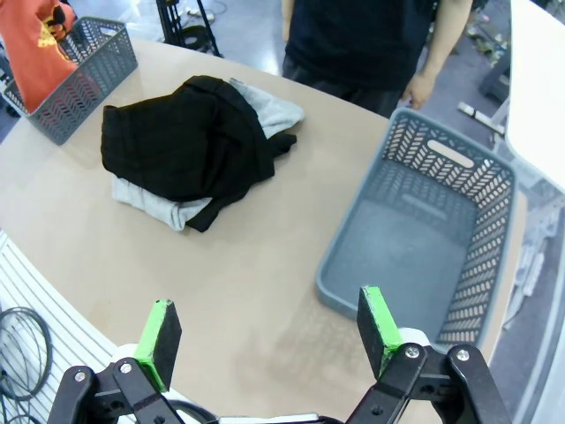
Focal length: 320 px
(1) Give me the depth of the spot at (277,84).
Solution: 628 millimetres
(2) How far does the camera sit from the spot at (283,270)?
Solution: 480 millimetres
(3) Farther one, the spot at (203,85) or the spot at (546,338)?
Solution: the spot at (546,338)
(4) I need to know: is the spot at (205,166) nearer the camera than the spot at (63,159) is?
Solution: yes
(5) Compute the depth of the spot at (408,268) in camera coordinates.
Solution: 472 millimetres
(6) In the actual world, the spot at (63,159) is how far from the spot at (408,268)?
Solution: 709 millimetres
(7) Between the spot at (546,338) and the spot at (203,85), how far is it?
Solution: 1851 millimetres
(8) Let me check the distance from the spot at (277,84) to the spot at (205,166).
Solution: 286 millimetres
